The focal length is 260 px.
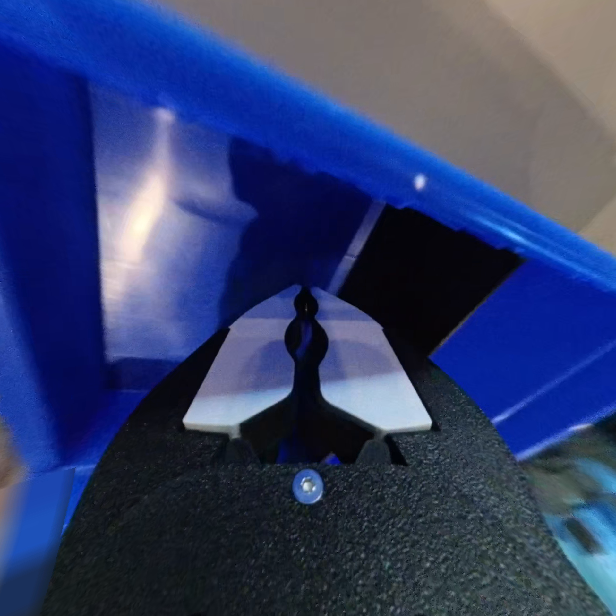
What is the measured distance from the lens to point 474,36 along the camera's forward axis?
10.3 centimetres

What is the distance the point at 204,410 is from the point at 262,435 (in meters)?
0.02

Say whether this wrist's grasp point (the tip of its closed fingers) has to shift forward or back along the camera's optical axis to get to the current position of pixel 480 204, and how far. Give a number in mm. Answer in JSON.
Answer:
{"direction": "back", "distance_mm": 86}

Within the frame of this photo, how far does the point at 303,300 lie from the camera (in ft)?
0.39

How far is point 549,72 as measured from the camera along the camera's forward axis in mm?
117

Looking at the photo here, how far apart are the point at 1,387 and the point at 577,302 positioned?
0.950 ft

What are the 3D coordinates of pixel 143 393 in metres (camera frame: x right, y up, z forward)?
(-0.119, -0.062, 0.186)

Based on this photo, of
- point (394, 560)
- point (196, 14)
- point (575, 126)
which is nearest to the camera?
point (394, 560)

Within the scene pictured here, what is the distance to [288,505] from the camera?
0.151 feet

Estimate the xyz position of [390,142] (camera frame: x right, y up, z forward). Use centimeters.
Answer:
(1.6, 3.2, 5.0)

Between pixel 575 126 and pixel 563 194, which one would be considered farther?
pixel 563 194

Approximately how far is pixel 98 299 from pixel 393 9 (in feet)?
0.58

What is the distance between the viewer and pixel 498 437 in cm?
6.0

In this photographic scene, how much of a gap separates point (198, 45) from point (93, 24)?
0.01 m

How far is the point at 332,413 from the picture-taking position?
2.66 inches

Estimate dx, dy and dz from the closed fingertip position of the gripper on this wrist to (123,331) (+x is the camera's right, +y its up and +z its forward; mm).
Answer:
(-109, -24, 11)

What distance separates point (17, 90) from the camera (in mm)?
68

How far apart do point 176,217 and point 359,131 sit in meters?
0.10

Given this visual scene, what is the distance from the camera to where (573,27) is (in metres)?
0.11

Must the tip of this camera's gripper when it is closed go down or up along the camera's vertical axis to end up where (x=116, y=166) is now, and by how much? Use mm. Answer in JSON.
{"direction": "up", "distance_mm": 47}

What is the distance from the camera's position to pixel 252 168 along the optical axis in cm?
11.5

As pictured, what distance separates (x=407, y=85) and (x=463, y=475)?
14.0 cm

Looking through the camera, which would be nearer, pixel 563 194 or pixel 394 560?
pixel 394 560

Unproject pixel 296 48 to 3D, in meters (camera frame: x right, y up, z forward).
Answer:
(-0.004, 0.094, 0.094)

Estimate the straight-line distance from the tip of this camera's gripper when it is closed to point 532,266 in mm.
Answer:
156

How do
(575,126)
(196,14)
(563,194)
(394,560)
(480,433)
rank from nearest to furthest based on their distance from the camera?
1. (394,560)
2. (480,433)
3. (196,14)
4. (575,126)
5. (563,194)

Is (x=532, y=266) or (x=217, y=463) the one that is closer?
(x=217, y=463)
